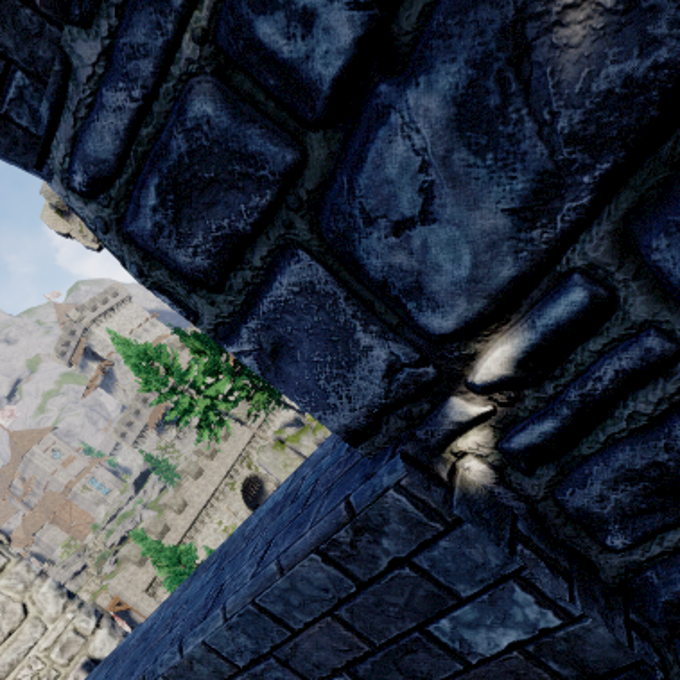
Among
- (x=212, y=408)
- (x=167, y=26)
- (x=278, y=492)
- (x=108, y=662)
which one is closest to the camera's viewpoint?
(x=167, y=26)

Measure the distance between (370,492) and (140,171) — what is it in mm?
1190

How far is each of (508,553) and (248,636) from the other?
4.04 ft

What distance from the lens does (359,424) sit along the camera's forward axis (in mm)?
1890

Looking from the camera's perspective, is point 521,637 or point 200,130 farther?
point 521,637

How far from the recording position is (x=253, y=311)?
1.80m

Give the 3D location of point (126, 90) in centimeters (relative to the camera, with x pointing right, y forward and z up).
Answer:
(-58, 157, 68)

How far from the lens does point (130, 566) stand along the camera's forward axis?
47.6 meters

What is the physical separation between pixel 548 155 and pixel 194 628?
2434 mm

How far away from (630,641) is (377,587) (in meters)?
0.80

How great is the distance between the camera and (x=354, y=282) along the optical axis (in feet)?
5.38

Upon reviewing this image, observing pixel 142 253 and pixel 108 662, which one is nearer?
pixel 142 253

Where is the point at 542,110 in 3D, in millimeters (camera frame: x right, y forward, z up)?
(457, 1281, 517)

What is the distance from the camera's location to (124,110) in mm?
1597

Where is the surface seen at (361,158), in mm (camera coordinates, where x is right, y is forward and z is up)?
(56, 1460, 464)

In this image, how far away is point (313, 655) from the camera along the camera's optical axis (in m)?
2.29

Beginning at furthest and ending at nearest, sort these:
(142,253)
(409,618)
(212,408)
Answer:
(212,408), (409,618), (142,253)

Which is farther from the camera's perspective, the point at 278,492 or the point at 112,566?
the point at 112,566

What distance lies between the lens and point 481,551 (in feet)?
5.72

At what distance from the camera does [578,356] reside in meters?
1.54

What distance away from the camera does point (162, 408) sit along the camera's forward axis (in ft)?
260

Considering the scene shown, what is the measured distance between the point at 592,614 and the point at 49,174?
7.09 ft

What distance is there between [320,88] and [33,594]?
36.4 ft
